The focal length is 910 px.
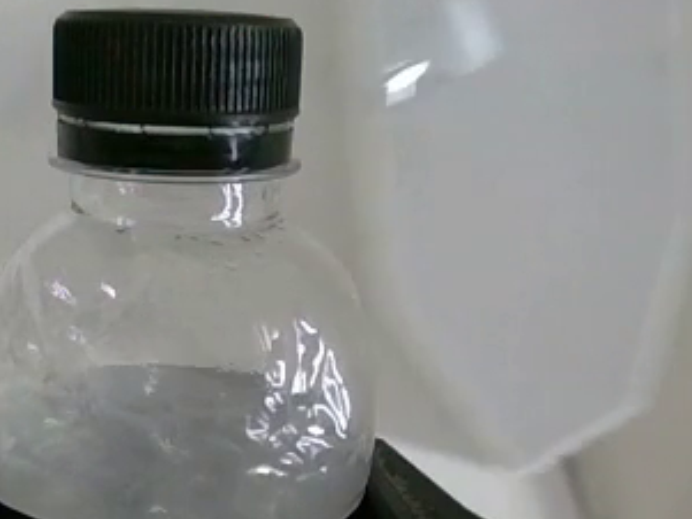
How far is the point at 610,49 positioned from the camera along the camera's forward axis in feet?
1.213

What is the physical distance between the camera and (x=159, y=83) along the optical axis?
10.9 cm

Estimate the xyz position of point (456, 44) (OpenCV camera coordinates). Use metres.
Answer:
(0.042, -0.085, 0.383)

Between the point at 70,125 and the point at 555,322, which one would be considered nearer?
the point at 70,125

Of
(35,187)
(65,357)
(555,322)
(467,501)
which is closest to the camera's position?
(65,357)

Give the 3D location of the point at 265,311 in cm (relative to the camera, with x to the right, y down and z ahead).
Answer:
(-1.1, 0.7, 11.7)

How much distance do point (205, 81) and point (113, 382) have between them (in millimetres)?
39

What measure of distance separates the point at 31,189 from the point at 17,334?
20.8 cm

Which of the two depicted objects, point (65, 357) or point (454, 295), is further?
point (454, 295)

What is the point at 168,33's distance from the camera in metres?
0.108

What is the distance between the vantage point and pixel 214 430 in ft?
0.359

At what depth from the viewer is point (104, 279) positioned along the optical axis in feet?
0.379

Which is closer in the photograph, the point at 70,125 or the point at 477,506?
the point at 70,125

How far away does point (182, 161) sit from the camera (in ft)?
0.371

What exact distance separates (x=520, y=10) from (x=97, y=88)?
0.288m

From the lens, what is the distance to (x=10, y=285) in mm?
122

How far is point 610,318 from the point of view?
34.7 centimetres

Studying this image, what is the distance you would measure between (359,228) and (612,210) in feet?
0.571

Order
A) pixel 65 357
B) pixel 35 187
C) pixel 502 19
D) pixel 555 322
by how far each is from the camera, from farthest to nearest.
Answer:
pixel 502 19 > pixel 555 322 > pixel 35 187 > pixel 65 357

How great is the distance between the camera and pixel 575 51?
37.4cm

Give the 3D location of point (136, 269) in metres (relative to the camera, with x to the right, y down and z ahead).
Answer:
(-0.027, 0.001, 0.116)

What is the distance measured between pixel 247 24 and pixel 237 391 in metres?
0.045

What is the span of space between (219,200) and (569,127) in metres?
0.284
